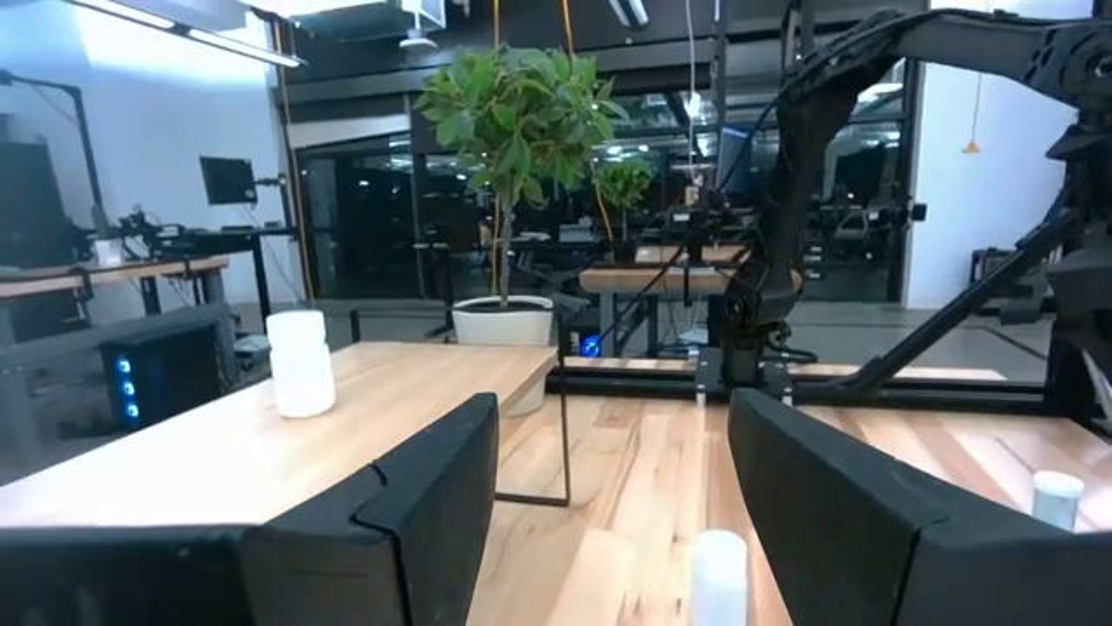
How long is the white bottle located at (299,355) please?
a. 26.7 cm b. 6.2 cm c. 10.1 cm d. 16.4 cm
b
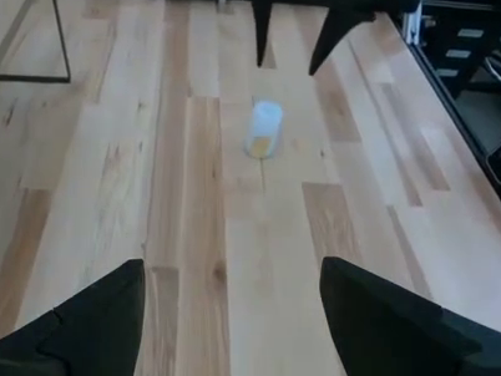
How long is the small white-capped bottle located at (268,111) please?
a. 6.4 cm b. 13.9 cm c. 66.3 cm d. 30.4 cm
a
